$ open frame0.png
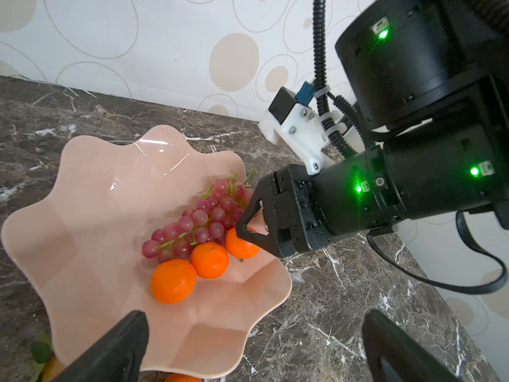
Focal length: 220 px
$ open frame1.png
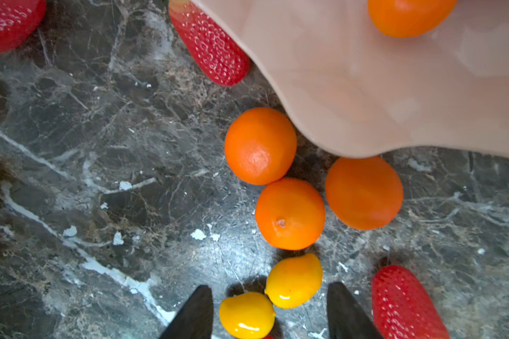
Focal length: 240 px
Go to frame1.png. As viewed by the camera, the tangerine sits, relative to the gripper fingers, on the right.
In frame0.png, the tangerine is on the left.
